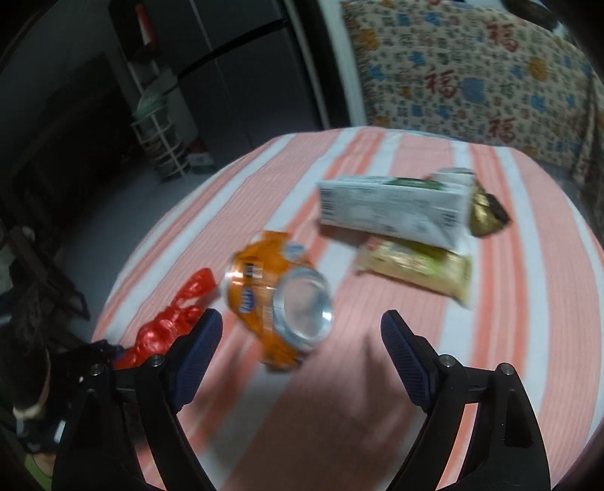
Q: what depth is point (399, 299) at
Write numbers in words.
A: One hundred fifty-five millimetres
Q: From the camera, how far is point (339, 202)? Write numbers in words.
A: One hundred eighty-two millimetres
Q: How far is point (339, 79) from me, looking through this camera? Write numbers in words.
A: Six hundred seventy-four millimetres
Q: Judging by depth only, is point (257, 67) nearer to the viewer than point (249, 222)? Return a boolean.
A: False
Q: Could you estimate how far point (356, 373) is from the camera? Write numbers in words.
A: One hundred twenty-nine millimetres
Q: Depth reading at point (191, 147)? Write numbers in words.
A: One thousand six hundred ninety-five millimetres
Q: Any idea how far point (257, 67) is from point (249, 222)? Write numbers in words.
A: Nine hundred twenty-two millimetres
